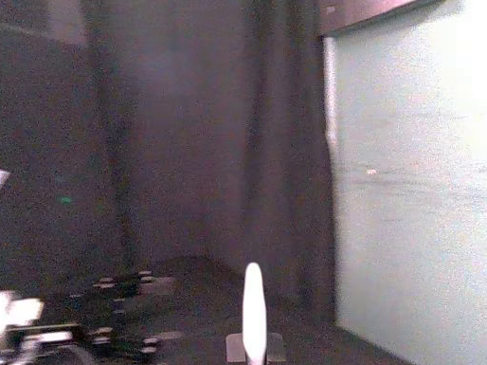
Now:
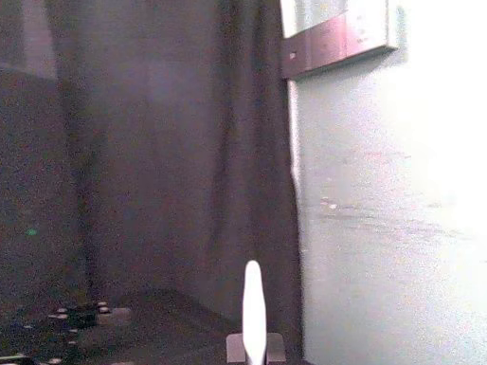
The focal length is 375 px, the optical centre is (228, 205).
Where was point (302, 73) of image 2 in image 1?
[341, 29]
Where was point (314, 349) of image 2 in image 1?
[347, 314]
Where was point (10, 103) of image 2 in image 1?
[42, 71]
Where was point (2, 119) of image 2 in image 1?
[34, 88]
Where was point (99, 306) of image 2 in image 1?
[142, 275]
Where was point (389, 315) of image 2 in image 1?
[428, 282]
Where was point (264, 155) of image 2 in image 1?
[299, 118]
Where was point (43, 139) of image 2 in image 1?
[75, 107]
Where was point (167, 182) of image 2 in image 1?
[199, 148]
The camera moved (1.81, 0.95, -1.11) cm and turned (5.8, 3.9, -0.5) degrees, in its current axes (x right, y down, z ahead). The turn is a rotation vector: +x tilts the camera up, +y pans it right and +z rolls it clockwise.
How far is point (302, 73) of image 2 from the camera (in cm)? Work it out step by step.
Match in image 1: (341, 29)
Lens distortion: small
Without the rotation = (341, 29) rotated by (-5.8, -3.9, 0.5) degrees = (311, 77)
Disparity in x = 311 − 302 = 9 px, too small to triangulate
Estimated depth ≈ 81.4 cm
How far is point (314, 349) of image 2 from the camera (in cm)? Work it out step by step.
Match in image 1: (347, 314)
Lens distortion: small
Without the rotation = (347, 314) rotated by (-5.8, -3.9, 0.5) degrees = (322, 355)
Disparity in x = 322 − 314 = 8 px, too small to triangulate
Estimated depth ≈ 89.9 cm
